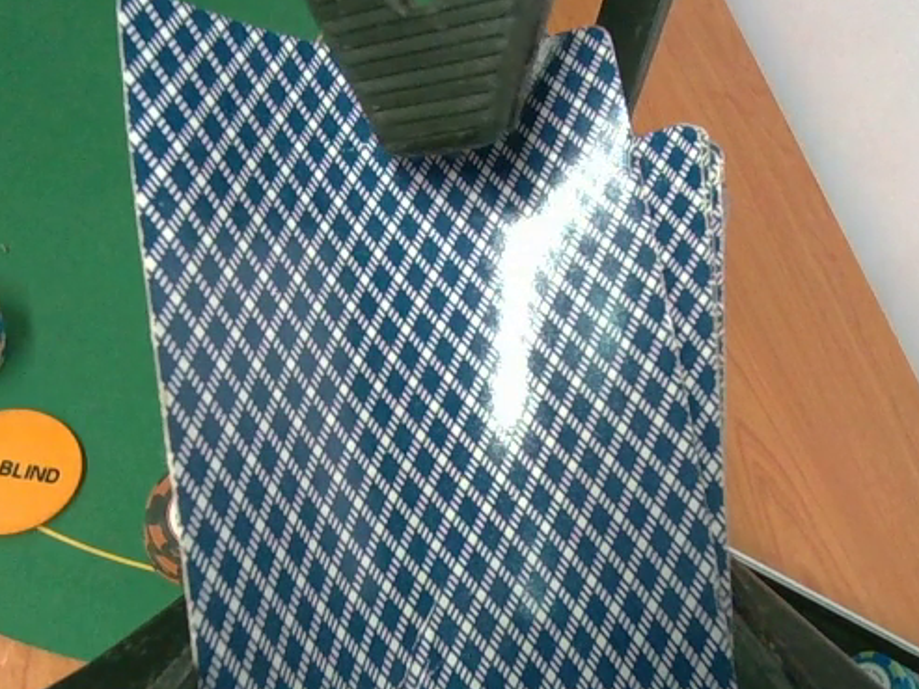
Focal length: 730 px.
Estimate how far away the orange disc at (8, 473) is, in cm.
28.5
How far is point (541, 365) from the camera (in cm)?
7.8
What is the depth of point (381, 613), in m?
0.070
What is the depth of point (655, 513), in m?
0.075
